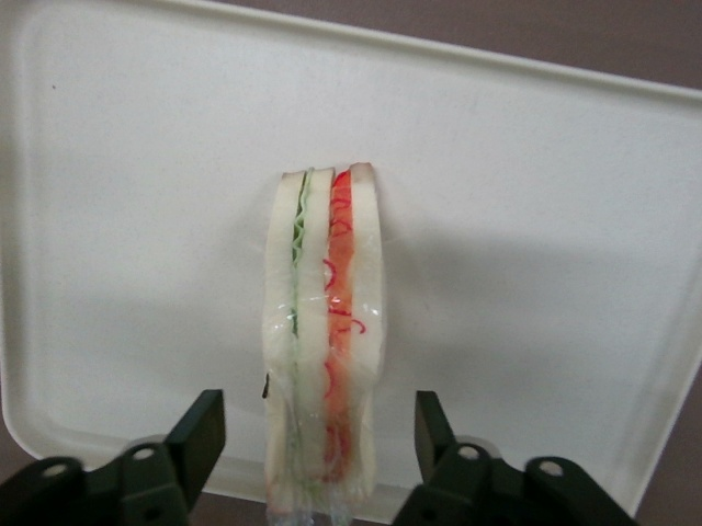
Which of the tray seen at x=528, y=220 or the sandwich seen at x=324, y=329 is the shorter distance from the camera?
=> the sandwich
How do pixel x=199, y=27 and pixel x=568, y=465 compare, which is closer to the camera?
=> pixel x=568, y=465
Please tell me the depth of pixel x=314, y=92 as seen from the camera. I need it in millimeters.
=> 207 mm
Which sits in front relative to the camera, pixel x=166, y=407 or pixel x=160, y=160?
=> pixel x=160, y=160
